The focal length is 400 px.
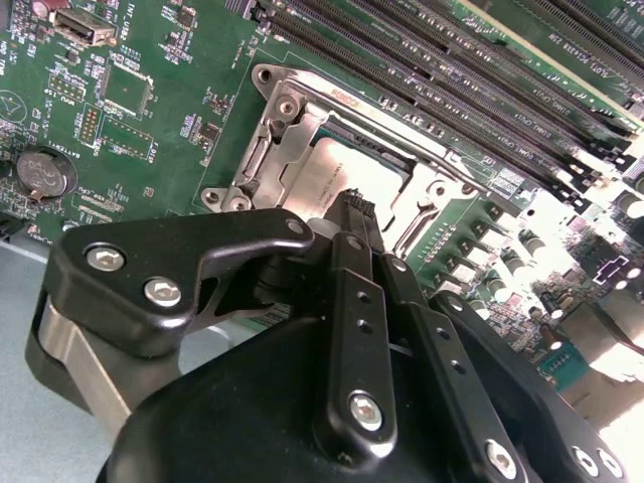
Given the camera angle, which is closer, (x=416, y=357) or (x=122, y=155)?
(x=416, y=357)

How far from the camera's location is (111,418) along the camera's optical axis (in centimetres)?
6.6

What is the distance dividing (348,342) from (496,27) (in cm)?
9.6

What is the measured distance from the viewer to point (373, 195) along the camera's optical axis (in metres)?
0.16

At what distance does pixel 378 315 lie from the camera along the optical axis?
0.300 feet

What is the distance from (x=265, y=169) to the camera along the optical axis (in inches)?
6.28

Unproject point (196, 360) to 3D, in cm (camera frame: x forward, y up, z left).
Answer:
(18.5, -5.7, 5.8)

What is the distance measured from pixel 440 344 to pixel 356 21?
0.355 ft

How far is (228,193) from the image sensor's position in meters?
0.17

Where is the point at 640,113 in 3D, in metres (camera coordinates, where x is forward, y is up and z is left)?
(0.151, 0.048, -0.122)

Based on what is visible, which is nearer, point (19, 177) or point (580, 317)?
point (19, 177)

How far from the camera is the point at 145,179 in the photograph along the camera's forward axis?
0.560 ft

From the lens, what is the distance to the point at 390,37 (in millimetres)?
137

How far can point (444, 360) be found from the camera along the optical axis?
0.09 metres

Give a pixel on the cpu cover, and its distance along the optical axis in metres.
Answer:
[274, 137], 0.157 metres

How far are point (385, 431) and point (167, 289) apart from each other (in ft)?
0.15

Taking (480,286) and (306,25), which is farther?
(480,286)

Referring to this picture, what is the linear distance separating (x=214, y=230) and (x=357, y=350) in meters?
0.04
